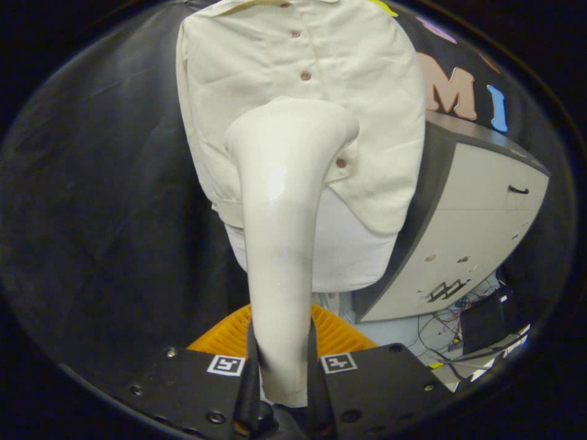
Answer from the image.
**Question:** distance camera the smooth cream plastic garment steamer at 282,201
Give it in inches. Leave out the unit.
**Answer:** 3.8

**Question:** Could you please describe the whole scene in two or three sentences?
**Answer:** A gripper holds a smooth, glossy white object with a flared end in front of a cream buttoned garment. Dark material fills the left side, while a pale cabinet with dark edges stands on the right. Colourful letters are visible above the cabinet, and some cables lie near its base.

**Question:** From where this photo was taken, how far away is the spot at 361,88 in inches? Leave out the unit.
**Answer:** 8.2

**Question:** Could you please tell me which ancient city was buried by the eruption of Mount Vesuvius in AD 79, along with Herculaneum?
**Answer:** Pompeii

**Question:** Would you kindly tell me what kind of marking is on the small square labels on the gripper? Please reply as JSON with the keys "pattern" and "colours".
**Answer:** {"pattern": "blocky square marker", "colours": ["black", "white"]}

